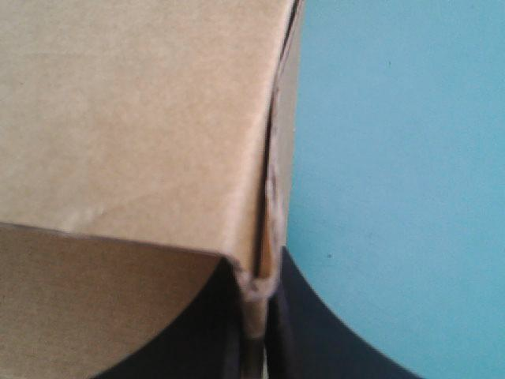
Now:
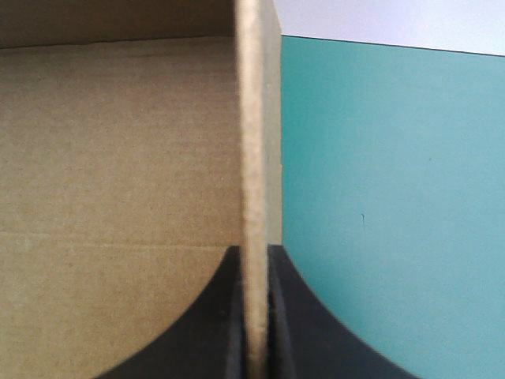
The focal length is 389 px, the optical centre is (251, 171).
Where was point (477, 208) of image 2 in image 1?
out of view
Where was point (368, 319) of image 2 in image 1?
[377, 173]
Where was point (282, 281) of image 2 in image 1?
on the gripper
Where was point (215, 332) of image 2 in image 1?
on the gripper
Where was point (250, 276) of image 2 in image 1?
moved
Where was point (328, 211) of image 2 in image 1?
[347, 52]
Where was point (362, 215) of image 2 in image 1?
[386, 61]
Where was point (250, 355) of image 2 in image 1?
moved
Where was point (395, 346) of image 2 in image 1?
[401, 200]
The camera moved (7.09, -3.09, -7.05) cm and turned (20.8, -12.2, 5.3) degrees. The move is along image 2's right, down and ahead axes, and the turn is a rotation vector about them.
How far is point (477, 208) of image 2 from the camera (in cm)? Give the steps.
Same point in image 1: out of view, so can't triangulate
Depth ≈ 36.0 cm
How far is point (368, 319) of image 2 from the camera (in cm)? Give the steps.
Same point in image 1: (377, 173)
Lens distortion: small
Corrected for the turn = (377, 173) rotated by (-20.8, 12.2, -5.3) degrees = (498, 311)
Parallax in x = 498 - 368 = 130 px
Pixels from centre = 498 - 251 = 247 px
Depth = (focal length * move right - pixels from centre * move ahead) / parallax = (389 * 7.09 - 247 * (-7.05)) / 130 = (2758.01 - (-1741.35)) / 130 = 4499.36 / 130 = 34.6 cm
